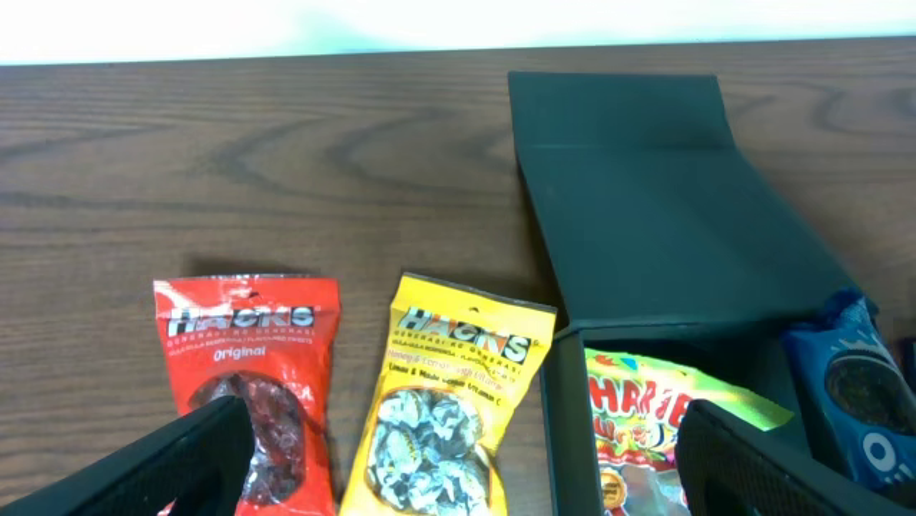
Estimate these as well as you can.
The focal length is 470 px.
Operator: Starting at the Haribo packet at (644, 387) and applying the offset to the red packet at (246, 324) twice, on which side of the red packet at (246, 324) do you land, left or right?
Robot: Left.
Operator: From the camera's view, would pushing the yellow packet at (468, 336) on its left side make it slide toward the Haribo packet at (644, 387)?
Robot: Yes.
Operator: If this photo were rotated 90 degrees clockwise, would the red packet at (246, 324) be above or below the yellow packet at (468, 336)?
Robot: Above.
